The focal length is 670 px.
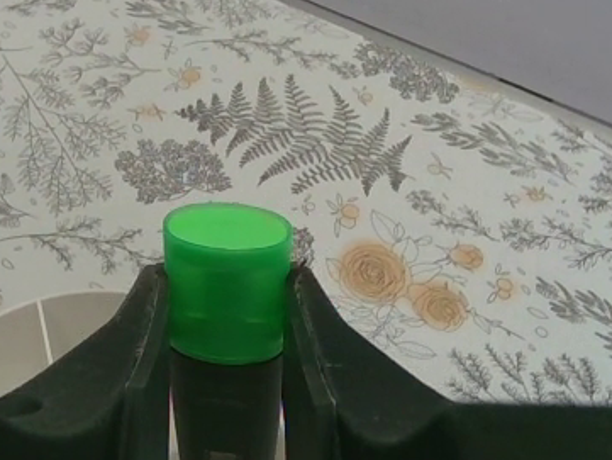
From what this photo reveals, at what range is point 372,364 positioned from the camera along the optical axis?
0.093m

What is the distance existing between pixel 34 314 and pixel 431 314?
21.4 centimetres

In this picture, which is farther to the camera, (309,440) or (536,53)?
(536,53)

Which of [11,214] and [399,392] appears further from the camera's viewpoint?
[11,214]

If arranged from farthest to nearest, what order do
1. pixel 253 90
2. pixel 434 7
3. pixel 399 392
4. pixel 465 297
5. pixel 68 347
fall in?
pixel 434 7 > pixel 253 90 > pixel 465 297 > pixel 68 347 > pixel 399 392

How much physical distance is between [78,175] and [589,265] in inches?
12.27

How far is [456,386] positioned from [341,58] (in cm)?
24.9

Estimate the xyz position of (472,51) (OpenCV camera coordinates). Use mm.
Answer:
(125, -135, 511)

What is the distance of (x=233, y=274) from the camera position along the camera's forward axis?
0.420 ft

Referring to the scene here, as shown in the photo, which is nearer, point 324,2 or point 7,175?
point 7,175

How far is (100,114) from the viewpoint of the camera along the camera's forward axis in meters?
0.436

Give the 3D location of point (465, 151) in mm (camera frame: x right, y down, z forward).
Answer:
(104, -52, 447)

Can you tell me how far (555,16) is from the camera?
46.2cm

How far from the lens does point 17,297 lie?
0.356 metres

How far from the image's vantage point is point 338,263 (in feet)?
1.278

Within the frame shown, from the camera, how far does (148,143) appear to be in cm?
42.6

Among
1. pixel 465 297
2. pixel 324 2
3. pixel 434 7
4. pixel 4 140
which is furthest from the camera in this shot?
pixel 324 2

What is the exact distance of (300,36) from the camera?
1.631 feet

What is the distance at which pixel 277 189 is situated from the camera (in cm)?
41.5

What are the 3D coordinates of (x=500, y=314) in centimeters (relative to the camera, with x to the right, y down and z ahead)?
(10.7, 4.6, 38.2)

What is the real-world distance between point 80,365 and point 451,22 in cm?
47.1

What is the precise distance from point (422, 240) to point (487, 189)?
61 millimetres

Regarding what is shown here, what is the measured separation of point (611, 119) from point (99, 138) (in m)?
0.361
